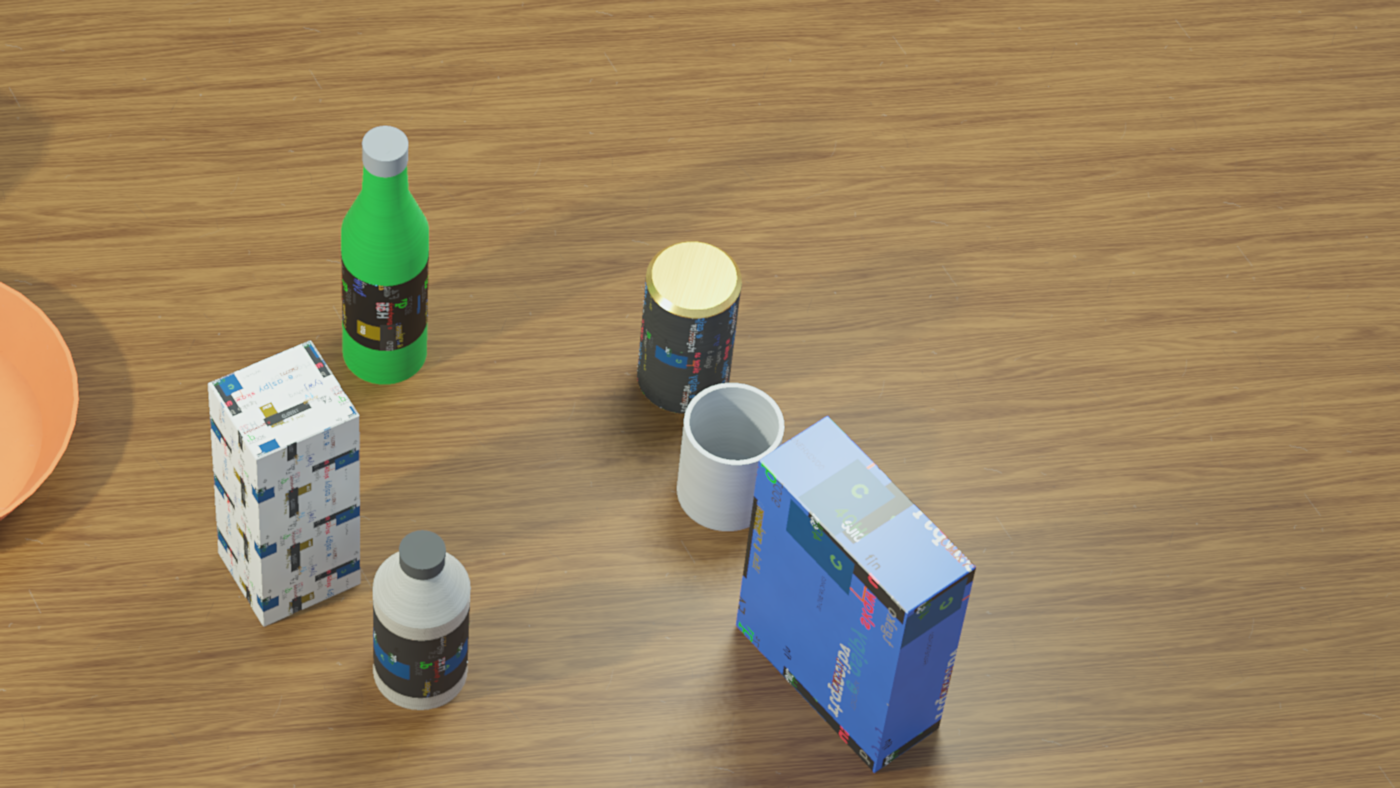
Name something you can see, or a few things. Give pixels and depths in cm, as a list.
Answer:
- bottle (421, 624): 246.6 cm
- can (687, 323): 261.4 cm

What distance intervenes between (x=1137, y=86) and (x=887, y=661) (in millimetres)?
658

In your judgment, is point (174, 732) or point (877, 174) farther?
point (877, 174)

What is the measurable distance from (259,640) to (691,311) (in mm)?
367

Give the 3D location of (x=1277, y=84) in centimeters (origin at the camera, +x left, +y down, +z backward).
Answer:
(-44.2, -23.7, -292.5)

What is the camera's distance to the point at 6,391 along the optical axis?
267.2cm

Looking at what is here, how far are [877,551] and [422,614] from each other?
29.9cm

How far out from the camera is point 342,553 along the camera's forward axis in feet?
8.401

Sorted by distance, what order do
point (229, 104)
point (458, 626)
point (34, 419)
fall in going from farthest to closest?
point (229, 104)
point (34, 419)
point (458, 626)

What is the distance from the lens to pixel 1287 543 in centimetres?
267.5

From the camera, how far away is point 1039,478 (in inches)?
106.05

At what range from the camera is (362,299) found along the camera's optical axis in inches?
103.46

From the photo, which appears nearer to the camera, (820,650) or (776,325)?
(820,650)

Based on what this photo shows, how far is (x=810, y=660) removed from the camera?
253.5 cm

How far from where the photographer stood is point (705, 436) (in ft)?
8.733

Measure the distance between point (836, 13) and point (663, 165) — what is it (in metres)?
0.206

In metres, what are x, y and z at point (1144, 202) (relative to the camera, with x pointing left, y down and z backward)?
(-0.331, -0.143, -2.847)

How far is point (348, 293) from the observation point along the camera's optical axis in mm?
2637
